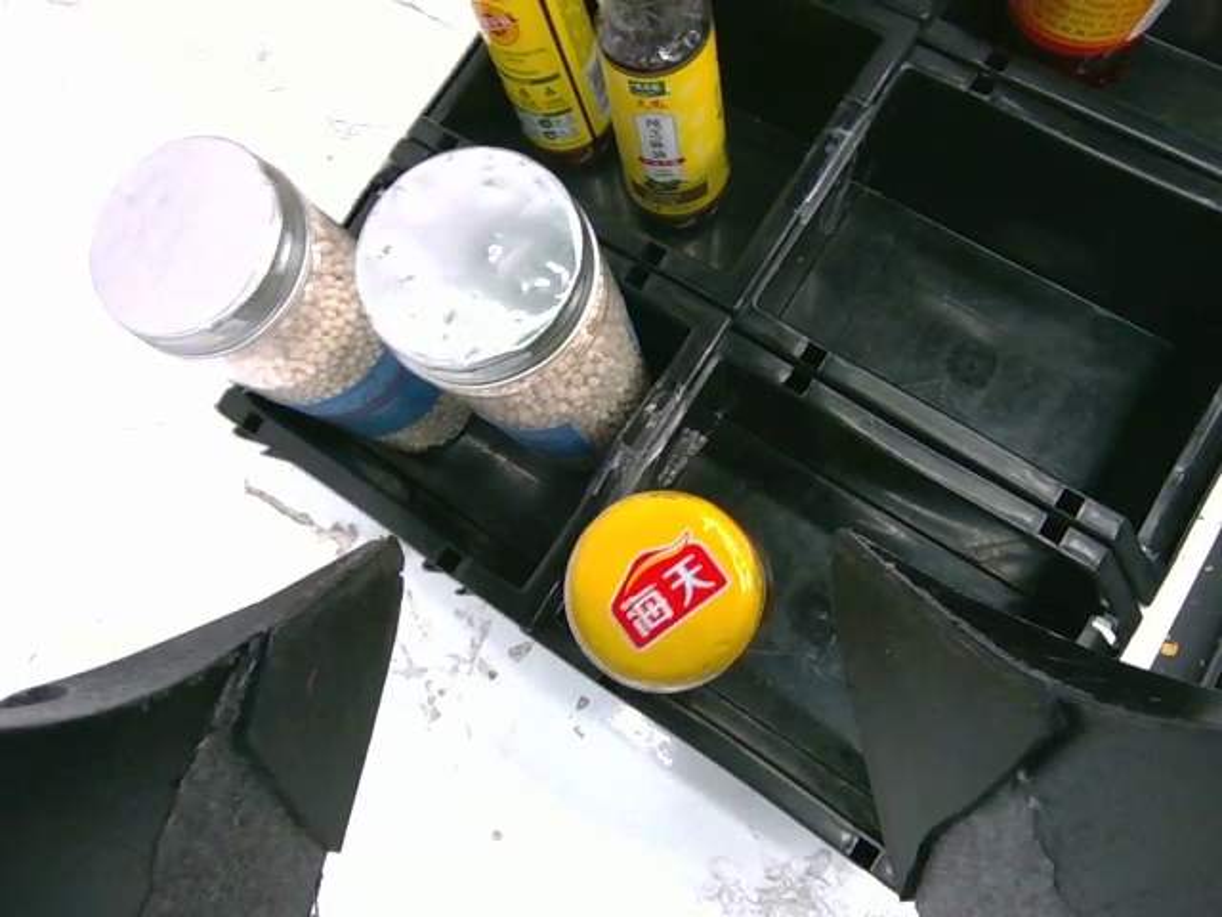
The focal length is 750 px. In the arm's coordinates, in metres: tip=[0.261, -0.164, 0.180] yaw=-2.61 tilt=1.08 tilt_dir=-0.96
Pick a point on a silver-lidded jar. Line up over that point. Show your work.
Silver-lidded jar: pixel (218, 266)
Spot straight below the gripper: (613, 554)
Gap right in the picture ≈ -0.102 m
Gap up in the picture ≈ 0.075 m
Picture right, in the arm's axes = (cos(yaw), sin(yaw)) = (cos(-2.61), sin(-2.61)) = (-0.862, -0.507)
Picture up, in the arm's axes = (-sin(yaw), cos(yaw)) = (0.507, -0.862)
Move = gap right × picture right + gap up × picture up = -0.102 × (-0.862, -0.507) + 0.075 × (0.507, -0.862) = (0.126, -0.013) m
New position = tip + move = (0.261, -0.164) + (0.126, -0.013) = (0.387, -0.177) m
Length of the move = √(0.126² + (-0.013)²) = 0.127 m
Lined up before moving (within 0.02 m)? 0.127 ≥ 0.02, so no
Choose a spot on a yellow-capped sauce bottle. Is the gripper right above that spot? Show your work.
Yellow-capped sauce bottle: pixel (659, 42)
Spot straight below the gripper: (613, 554)
Gap right in the picture ≈ 0.007 m
Gap up in the picture ≈ 0.157 m
Picture right, in the arm's axes = (cos(yaw), sin(yaw)) = (cos(-2.61), sin(-2.61)) = (-0.862, -0.507)
Picture up, in the arm's axes = (-sin(yaw), cos(yaw)) = (0.507, -0.862)
Move = gap right × picture right + gap up × picture up = 0.007 × (-0.862, -0.507) + 0.157 × (0.507, -0.862) = (0.074, -0.139) m
New position = tip + move = (0.261, -0.164) + (0.074, -0.139) = (0.335, -0.303) m
Length of the move = √(0.074² + (-0.139)²) = 0.157 m
Lined up (within 0.02 m)? 0.157 ≥ 0.02, so no
